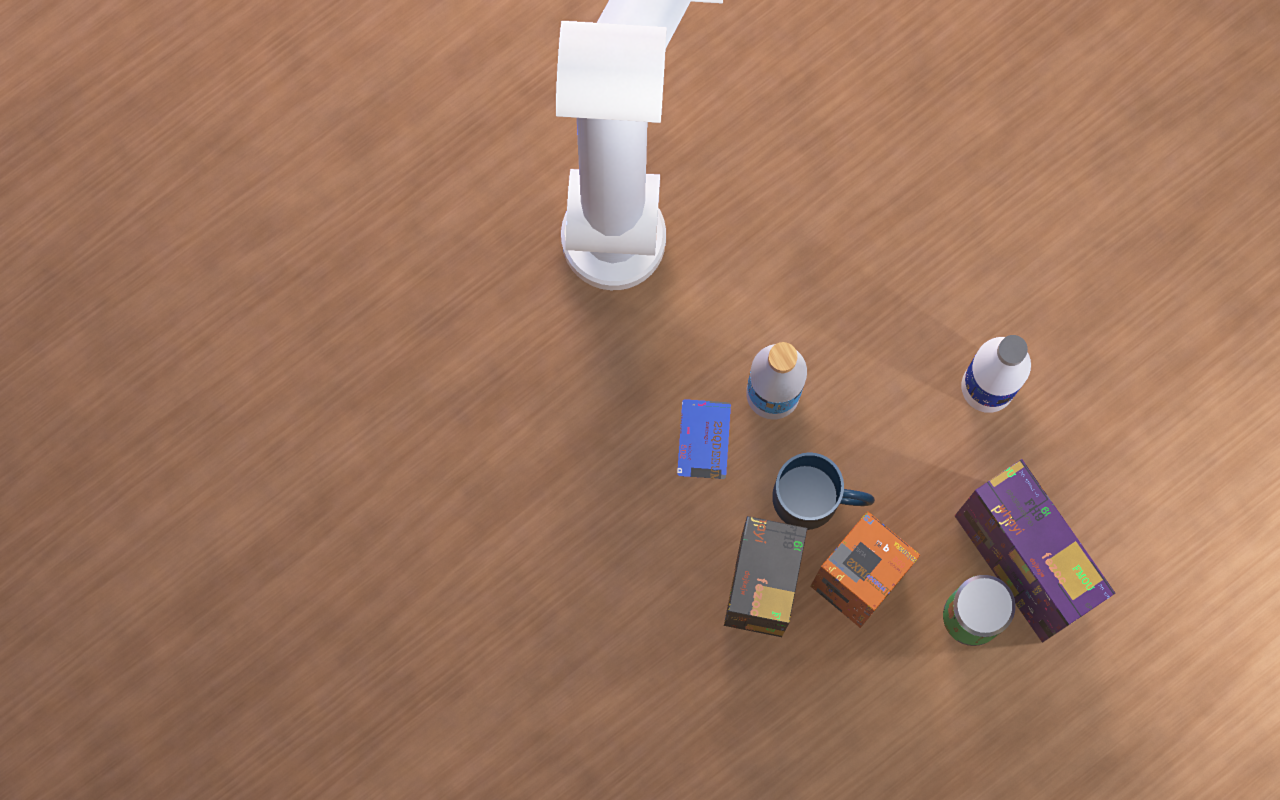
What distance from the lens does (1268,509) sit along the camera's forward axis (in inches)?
136.89

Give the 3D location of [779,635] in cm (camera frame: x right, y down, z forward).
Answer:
(15.2, 25.7, 343.6)

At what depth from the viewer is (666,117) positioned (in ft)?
11.637

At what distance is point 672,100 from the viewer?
355.0 cm

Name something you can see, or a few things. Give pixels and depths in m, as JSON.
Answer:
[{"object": "bottle", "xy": [996, 373], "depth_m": 3.328}, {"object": "card", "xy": [704, 439], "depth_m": 3.487}]

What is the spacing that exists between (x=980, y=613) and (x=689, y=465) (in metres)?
0.373

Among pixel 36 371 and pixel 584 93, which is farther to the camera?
pixel 36 371

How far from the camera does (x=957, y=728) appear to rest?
3437mm

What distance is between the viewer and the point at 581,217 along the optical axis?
3.344 m

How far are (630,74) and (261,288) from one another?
2.616ft

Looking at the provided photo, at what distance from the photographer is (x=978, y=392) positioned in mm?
3410

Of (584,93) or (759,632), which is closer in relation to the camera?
(584,93)

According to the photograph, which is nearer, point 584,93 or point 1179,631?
point 584,93

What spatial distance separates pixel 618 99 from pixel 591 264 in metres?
0.633

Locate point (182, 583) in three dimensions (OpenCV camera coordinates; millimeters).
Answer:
(-503, 202, 3460)

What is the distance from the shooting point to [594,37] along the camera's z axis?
112.74 inches

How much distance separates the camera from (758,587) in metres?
3.293

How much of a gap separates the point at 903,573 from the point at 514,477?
47.5 centimetres
